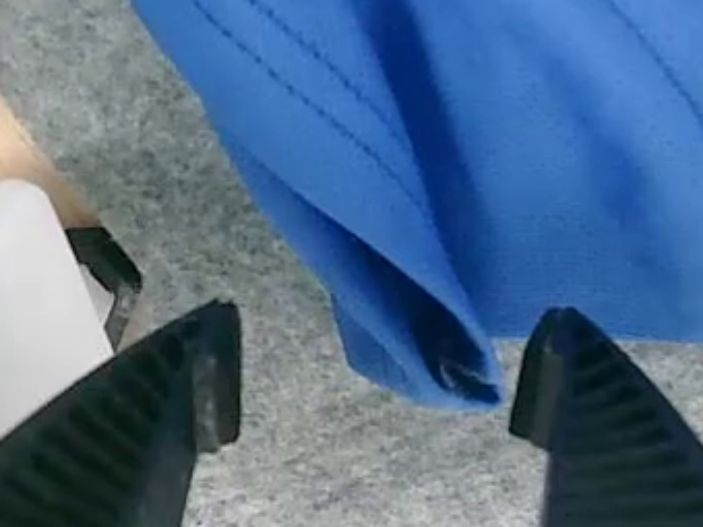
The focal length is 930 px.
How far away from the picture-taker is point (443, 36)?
144mm

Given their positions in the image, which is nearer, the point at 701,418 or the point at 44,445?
the point at 44,445

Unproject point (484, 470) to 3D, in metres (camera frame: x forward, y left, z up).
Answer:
(0.196, -0.027, -0.042)

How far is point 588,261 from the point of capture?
16.5cm

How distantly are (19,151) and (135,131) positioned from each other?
0.91 inches

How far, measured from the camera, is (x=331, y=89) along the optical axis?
12.3 centimetres

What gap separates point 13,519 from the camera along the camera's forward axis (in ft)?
0.294

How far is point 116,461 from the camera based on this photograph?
0.330ft

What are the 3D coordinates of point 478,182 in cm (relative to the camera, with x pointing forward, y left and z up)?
(15.7, -2.1, 1.4)

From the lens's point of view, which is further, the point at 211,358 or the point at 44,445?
the point at 211,358

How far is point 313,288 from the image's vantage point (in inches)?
6.81

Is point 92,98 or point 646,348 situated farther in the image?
point 646,348

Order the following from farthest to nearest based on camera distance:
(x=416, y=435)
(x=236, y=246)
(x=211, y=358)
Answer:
(x=416, y=435) → (x=236, y=246) → (x=211, y=358)

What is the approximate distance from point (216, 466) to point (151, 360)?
9.0 centimetres

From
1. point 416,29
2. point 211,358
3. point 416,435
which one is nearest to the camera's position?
point 211,358

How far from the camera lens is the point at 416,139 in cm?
15.3

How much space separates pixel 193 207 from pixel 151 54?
0.029 meters

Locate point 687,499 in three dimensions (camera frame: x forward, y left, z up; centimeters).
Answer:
(9.6, -3.3, -2.3)

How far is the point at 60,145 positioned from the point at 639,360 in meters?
0.112

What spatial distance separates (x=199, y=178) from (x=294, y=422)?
0.058 m

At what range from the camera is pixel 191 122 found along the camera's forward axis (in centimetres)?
15.5

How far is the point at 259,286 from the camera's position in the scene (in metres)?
0.173

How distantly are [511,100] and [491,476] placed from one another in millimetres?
84
